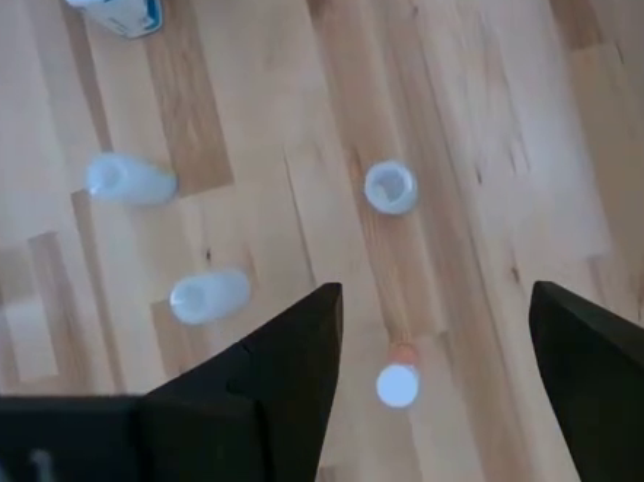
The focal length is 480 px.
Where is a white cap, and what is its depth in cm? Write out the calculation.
Location: (397, 382)
Endpoints: (397, 364), (397, 407)
Apparent size = 407 - 364 = 43 px
Physical size ≈ 2.6 cm
Distance from the camera = focal length × physical size / apparent size = 480 × 2.6 / 43 = 29.0 cm
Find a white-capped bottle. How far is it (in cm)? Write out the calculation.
Location: (124, 181)
Endpoints: (86, 172), (176, 187)
Apparent size = √((176 - 86)² + (187 - 172)²) = 91 px
Physical size ≈ 6.2 cm
Distance from the camera = focal length × physical size / apparent size = 480 × 6.2 / 91 = 32.7 cm
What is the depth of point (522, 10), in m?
0.352
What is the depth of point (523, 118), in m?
0.350
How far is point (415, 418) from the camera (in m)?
0.352
